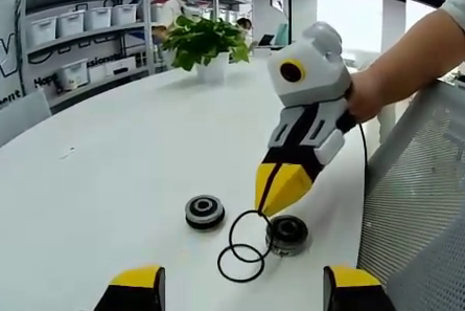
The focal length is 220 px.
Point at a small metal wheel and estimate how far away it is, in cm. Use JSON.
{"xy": [206, 212], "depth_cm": 22.6}
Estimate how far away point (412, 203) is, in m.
0.222
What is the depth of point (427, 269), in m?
0.154
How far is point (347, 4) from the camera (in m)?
3.733
